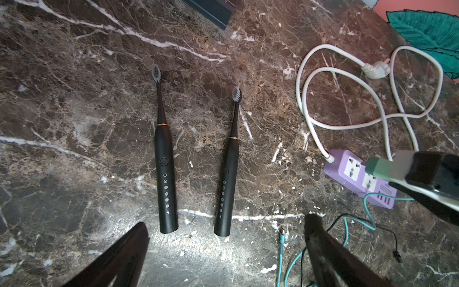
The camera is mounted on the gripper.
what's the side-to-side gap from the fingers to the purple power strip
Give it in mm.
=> right by 213 millimeters
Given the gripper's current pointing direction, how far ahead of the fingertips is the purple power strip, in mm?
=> 173 millimeters
